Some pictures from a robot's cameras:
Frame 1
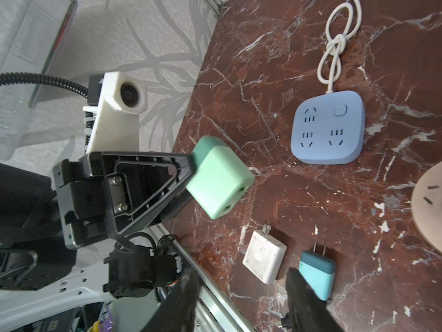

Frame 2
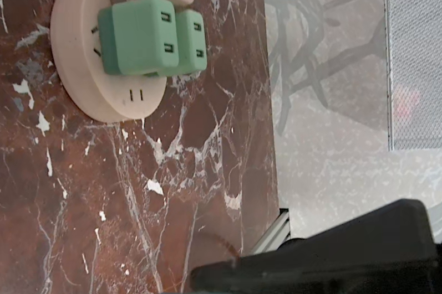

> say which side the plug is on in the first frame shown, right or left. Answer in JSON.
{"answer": "right"}
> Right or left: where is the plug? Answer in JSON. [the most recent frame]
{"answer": "left"}
